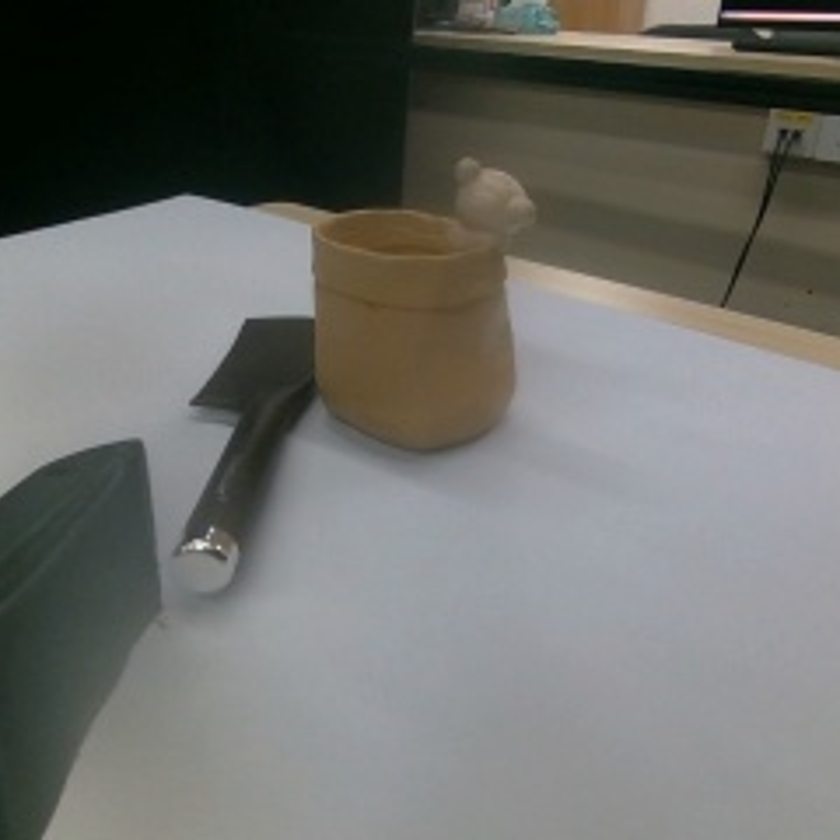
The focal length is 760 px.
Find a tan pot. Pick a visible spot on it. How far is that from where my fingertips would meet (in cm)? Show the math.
Where the fingertips would meet: pixel (492, 463), depth ~ 11.2 cm
Tan pot: pixel (414, 362), depth ~ 28.4 cm
Ahead = object depth - fingertip depth = 28.4 - 11.2 = 17.2 cm
Right of the fingertips ~ -1.5 cm
Down from the fingertips ~ -2.8 cm
Total distance = sqrt(ahead**2 + right**2 + down**2) = sqrt(17.2**2 + (-1.5)**2 + (-2.8)**2) = 17.5 cm
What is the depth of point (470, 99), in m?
1.63
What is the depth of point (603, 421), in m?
0.32
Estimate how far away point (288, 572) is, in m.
0.24
